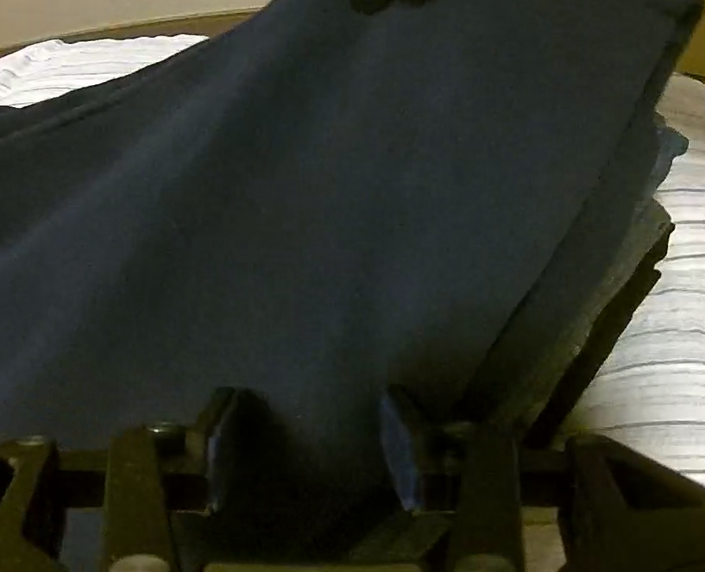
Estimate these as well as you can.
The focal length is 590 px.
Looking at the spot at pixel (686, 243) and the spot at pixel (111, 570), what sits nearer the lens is the spot at pixel (111, 570).
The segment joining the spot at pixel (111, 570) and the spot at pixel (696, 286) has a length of 290 mm.
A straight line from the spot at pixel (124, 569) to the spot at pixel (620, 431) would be 228 mm long.
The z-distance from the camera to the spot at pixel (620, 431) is 235 mm.
